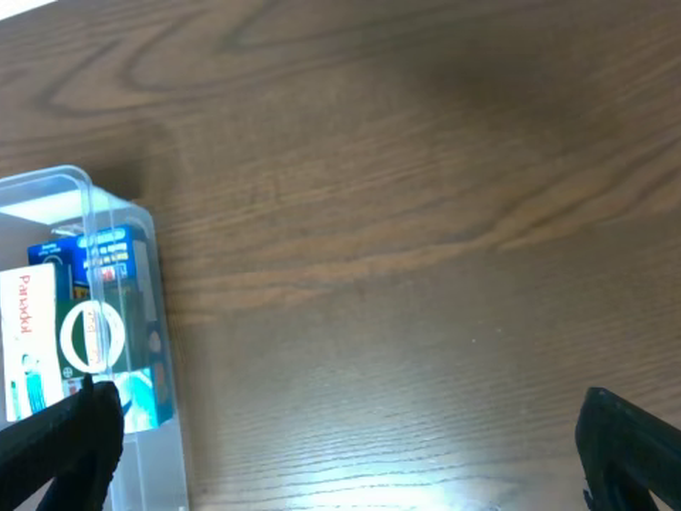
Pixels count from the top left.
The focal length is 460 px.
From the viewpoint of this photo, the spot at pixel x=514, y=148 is 0.374 m away.
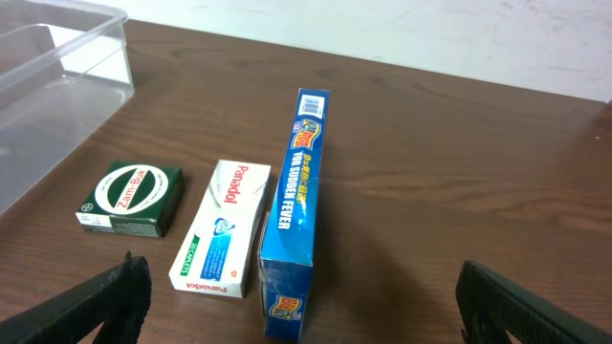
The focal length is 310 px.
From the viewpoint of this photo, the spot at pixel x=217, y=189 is 0.267 m away.
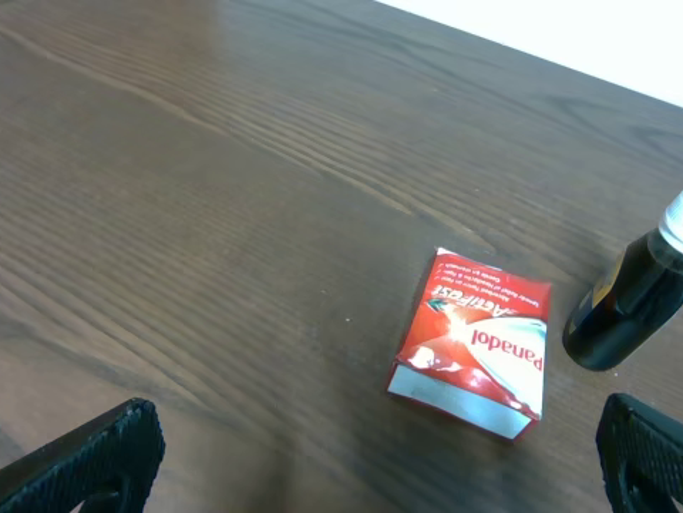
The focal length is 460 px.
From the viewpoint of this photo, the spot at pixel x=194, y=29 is 0.478 m away.
